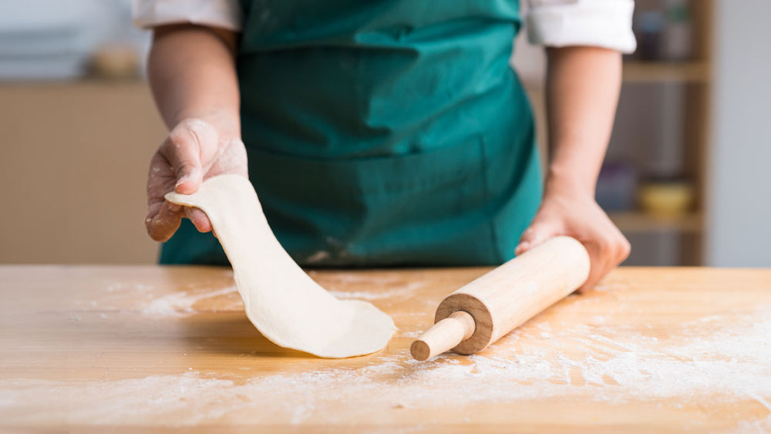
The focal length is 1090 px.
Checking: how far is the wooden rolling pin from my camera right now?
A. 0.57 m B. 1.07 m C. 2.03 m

B.

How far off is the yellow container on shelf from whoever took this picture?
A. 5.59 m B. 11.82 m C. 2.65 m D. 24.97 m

C.

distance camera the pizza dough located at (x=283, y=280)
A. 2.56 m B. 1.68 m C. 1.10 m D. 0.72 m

C.

